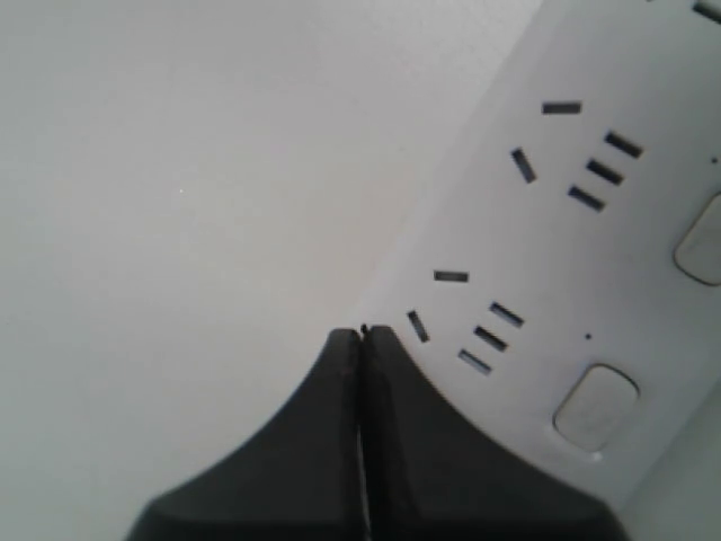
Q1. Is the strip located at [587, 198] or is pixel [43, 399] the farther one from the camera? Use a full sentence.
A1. When the strip located at [587, 198] and pixel [43, 399] are compared by camera distance, the farther is pixel [43, 399].

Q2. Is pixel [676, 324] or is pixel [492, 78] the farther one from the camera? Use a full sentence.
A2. When pixel [676, 324] and pixel [492, 78] are compared by camera distance, the farther is pixel [492, 78].

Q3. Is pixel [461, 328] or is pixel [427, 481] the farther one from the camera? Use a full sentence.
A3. When pixel [461, 328] and pixel [427, 481] are compared by camera distance, the farther is pixel [461, 328].

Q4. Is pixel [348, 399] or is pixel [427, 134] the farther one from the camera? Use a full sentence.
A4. When pixel [348, 399] and pixel [427, 134] are compared by camera distance, the farther is pixel [427, 134].

